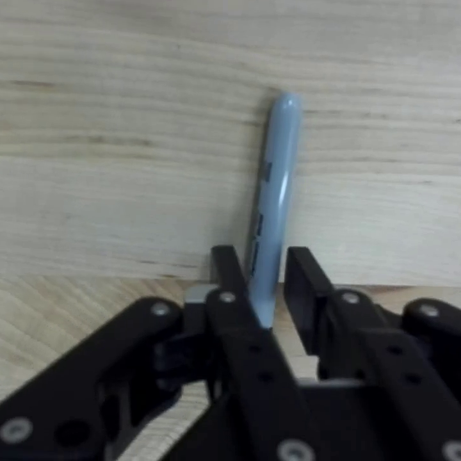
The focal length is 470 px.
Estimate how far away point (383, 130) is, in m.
0.175
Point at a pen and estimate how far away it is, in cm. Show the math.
Pixel: (281, 147)
Edge pixels: (253, 207), (288, 212)
Size in the image = sqrt((288 - 253)**2 + (212 - 207)**2) = 35 px
Actual size ~ 1.2 cm
Distance = focal length * actual size / size in the image = 470 * 1.2 / 35 = 16.1 cm
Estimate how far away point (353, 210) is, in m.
0.182
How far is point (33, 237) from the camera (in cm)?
16.4
